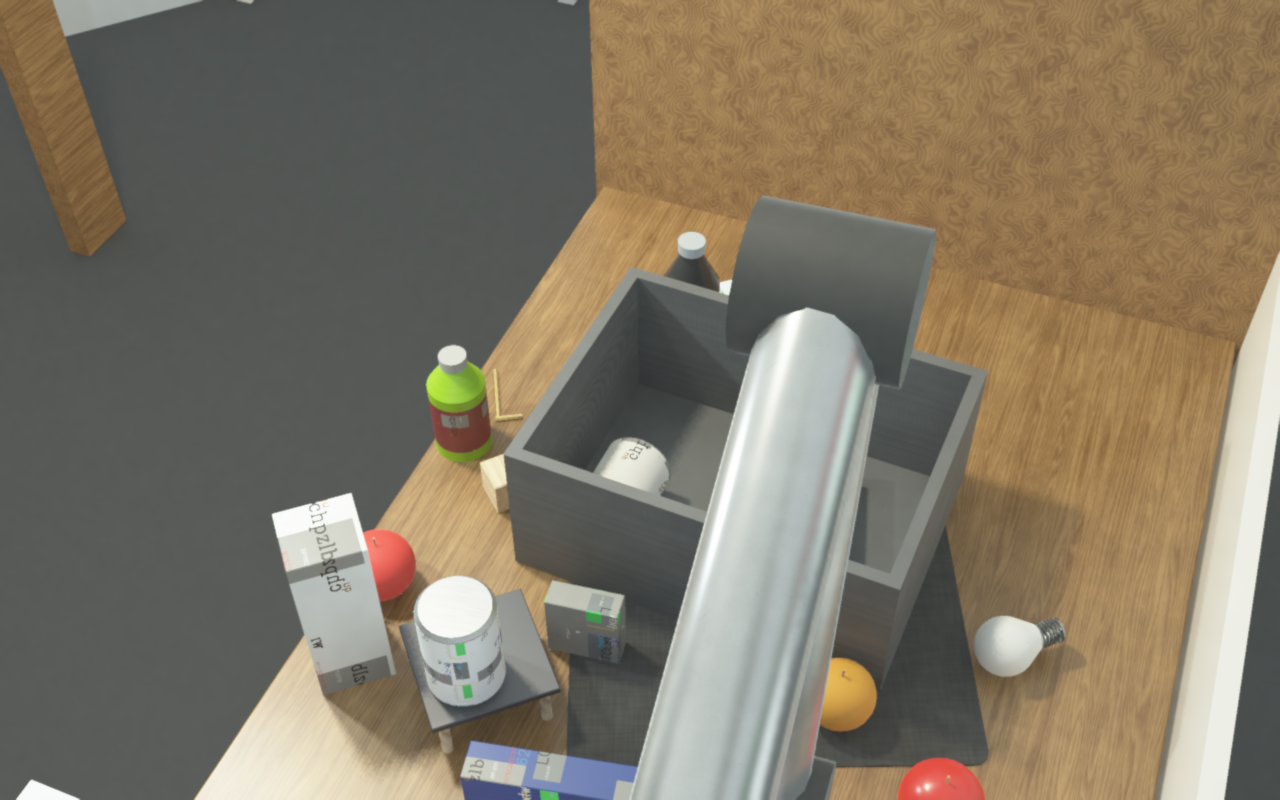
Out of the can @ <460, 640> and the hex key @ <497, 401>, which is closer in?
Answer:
The can.
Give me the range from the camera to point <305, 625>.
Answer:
Around 1.37 metres.
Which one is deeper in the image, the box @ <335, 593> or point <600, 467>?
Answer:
Point <600, 467>.
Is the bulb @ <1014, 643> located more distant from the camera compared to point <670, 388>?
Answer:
No.
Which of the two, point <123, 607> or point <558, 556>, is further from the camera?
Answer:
Point <123, 607>.
